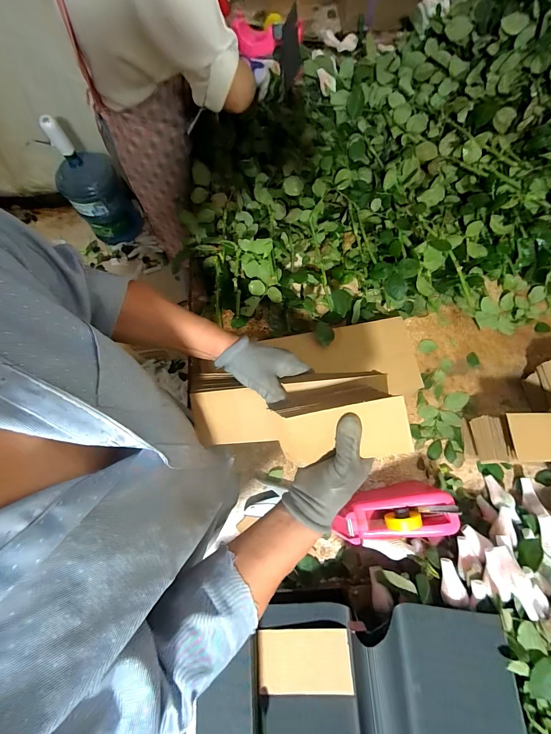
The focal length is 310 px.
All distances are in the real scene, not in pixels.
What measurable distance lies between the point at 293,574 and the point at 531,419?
1.616 ft

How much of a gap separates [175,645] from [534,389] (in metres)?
0.753

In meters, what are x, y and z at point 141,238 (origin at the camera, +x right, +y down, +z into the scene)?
(-0.705, -0.680, 1.645)

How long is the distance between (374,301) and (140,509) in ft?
2.072

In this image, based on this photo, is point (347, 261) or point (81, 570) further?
point (347, 261)

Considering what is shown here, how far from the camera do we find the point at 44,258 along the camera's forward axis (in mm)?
319

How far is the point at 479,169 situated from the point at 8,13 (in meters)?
1.420

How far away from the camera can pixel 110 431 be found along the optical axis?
0.232 meters

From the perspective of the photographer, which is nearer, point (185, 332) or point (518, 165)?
point (185, 332)

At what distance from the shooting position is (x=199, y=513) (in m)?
0.343

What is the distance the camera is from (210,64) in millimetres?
487

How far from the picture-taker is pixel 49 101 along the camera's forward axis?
119.6 centimetres

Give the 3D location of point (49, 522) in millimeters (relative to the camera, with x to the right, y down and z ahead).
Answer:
(-133, 92, 184)

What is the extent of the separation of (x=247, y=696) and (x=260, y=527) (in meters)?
0.222

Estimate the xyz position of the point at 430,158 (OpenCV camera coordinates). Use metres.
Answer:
(0.328, -0.442, 0.659)

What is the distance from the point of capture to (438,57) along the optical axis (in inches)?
29.02

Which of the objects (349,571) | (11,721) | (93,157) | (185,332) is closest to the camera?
(11,721)

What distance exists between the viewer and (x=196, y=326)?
16.61 inches

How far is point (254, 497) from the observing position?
24.14 inches

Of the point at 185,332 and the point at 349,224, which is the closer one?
the point at 185,332

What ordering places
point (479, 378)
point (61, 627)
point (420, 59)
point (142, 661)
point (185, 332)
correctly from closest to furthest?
1. point (61, 627)
2. point (142, 661)
3. point (185, 332)
4. point (479, 378)
5. point (420, 59)

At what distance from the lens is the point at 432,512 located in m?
0.519

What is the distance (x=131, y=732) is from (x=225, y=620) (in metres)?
0.101
